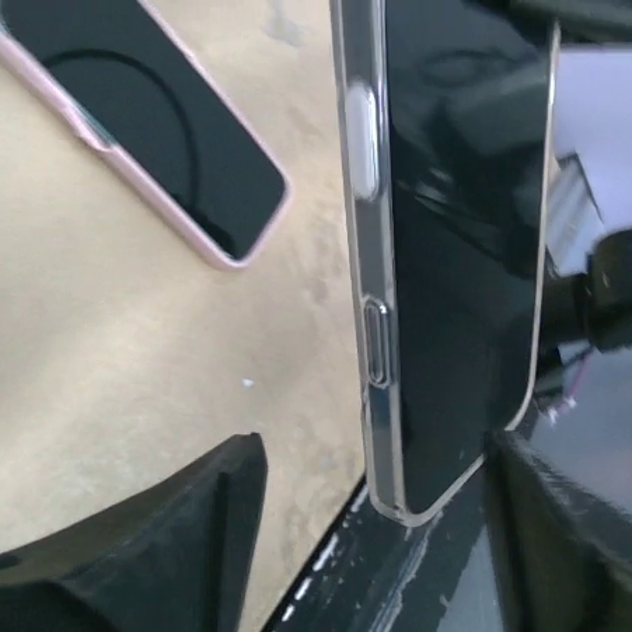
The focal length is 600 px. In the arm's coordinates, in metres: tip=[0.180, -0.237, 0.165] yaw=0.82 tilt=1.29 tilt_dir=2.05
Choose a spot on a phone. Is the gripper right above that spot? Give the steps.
Phone: pixel (456, 238)
Going straight down, the gripper lands at: (375, 443)
Offset right in the picture: about -0.007 m (as if seen from straight overhead; perspective puts the point's pixel right of the landing spot)
Offset up in the picture: about 0.043 m
Picture right, in the arm's axes = (cos(yaw), sin(yaw)) = (cos(0.82), sin(0.82)) = (0.682, 0.731)
Picture up, in the arm's axes = (-sin(yaw), cos(yaw)) = (-0.731, 0.682)
Move = offset right * picture right + offset up * picture up = -0.007 * (0.682, 0.731) + 0.043 * (-0.731, 0.682) = (-0.036, 0.024) m
Goal = tip + move = (0.180, -0.237) + (-0.036, 0.024) = (0.144, -0.213) m
Length of the move = sqrt((-0.036)^2 + 0.024^2) = 0.043 m
Lined up (within 0.02 m)? 0.043 >= 0.02, so no
